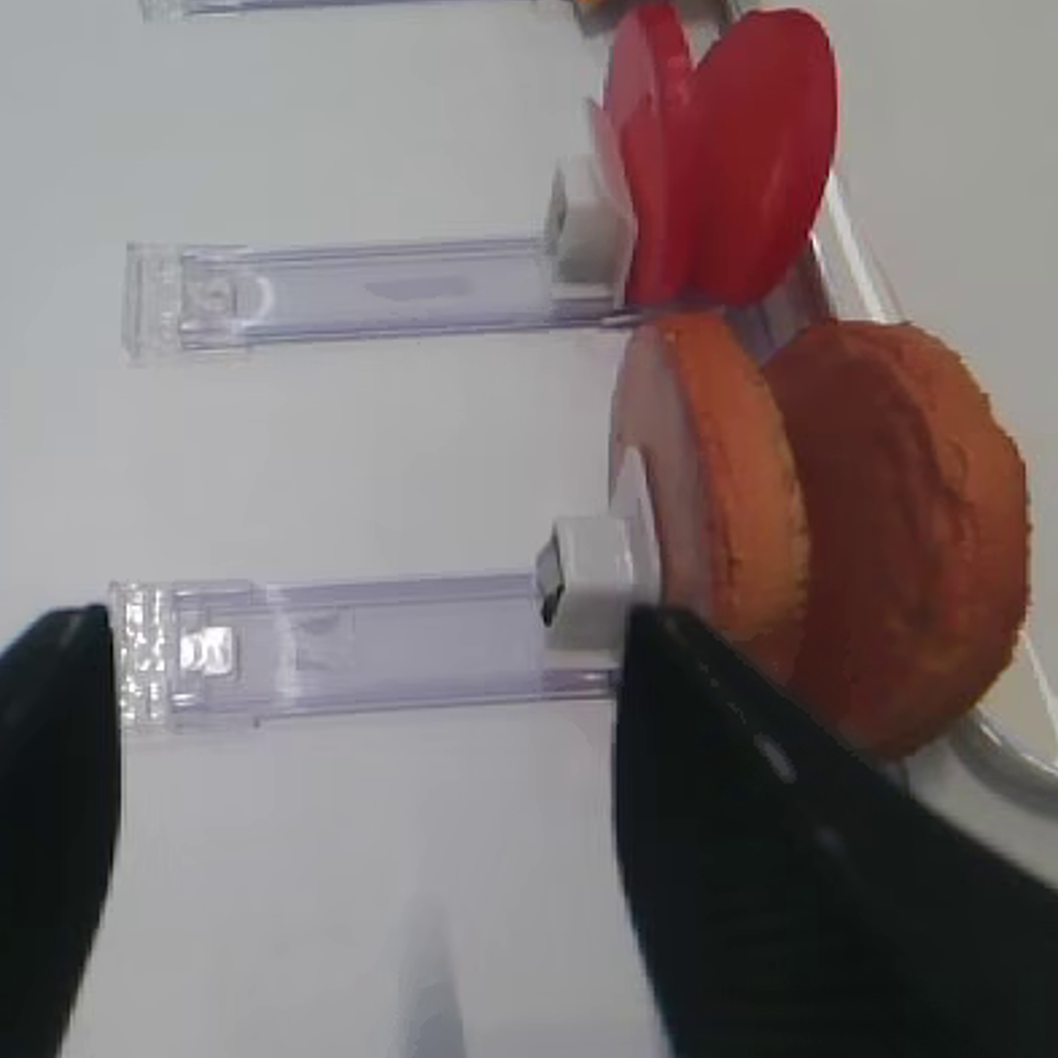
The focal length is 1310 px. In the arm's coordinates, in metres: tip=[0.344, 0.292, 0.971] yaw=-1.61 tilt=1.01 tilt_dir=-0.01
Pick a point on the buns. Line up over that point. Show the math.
Buns: at (843, 520)
Where the gripper would land: (407, 1038)
Gap right in the picture: about 0.096 m
Gap up in the picture: about 0.087 m
Picture right, in the arm's axes = (cos(yaw), sin(yaw)) = (cos(-1.61), sin(-1.61)) = (-0.039, -0.999)
Picture up, in the arm's axes = (-sin(yaw), cos(yaw)) = (0.999, -0.039)
Move = gap right * picture right + gap up * picture up = 0.096 * (-0.039, -0.999) + 0.087 * (0.999, -0.039) = (0.083, -0.099) m
New position = tip + move = (0.344, 0.292) + (0.083, -0.099) = (0.427, 0.193) m
Distance to move = sqrt(0.083^2 + (-0.099)^2) = 0.129 m
Lined up to begin with (within 0.02 m)? 0.129 >= 0.02, so no
